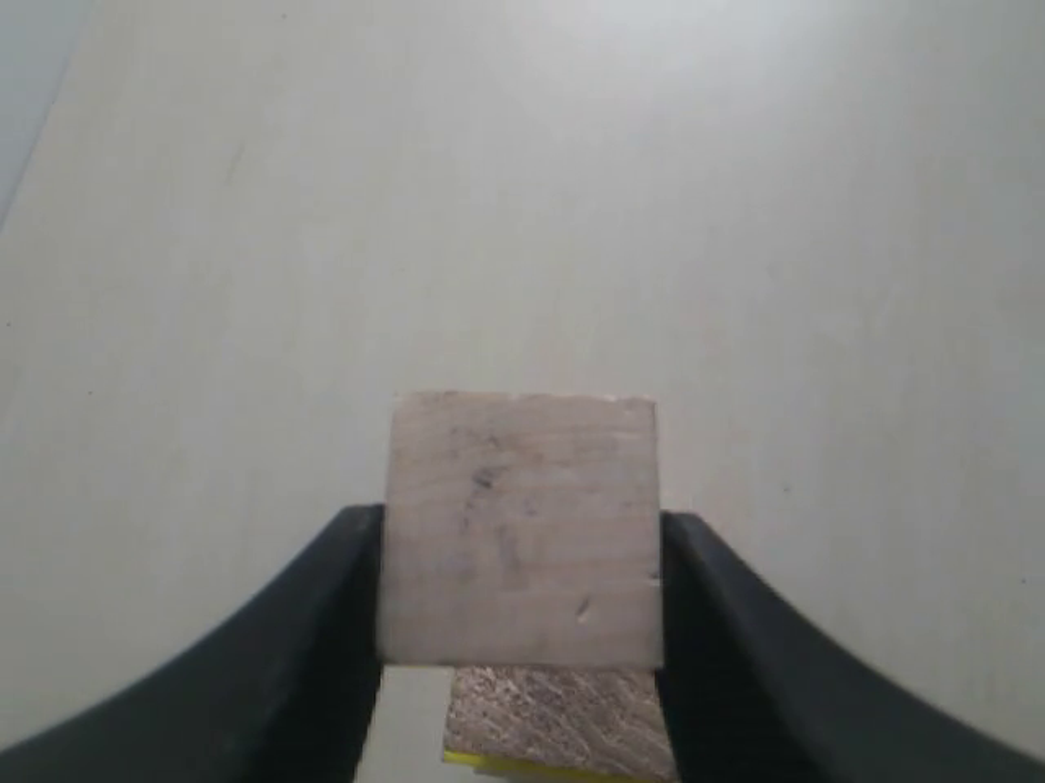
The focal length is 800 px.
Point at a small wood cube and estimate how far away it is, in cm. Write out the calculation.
Position in the image: (520, 550)
Edge pixels: (384, 528), (658, 532)
Size in pixels = sqrt((658 - 384)^2 + (532 - 528)^2) = 274 px
Actual size: about 3.8 cm
Distance = focal length * actual size / size in pixels = 800 * 3.8 / 274 = 11.1 cm
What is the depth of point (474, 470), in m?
0.11
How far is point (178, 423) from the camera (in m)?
0.43
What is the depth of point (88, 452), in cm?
42.8
